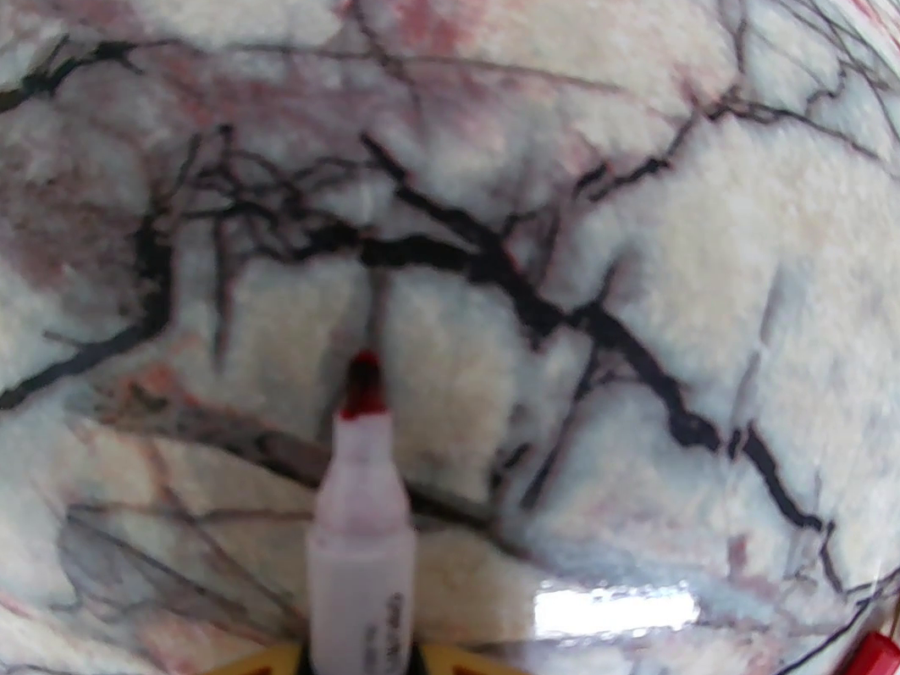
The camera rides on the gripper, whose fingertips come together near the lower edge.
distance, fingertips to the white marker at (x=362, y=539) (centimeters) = 3
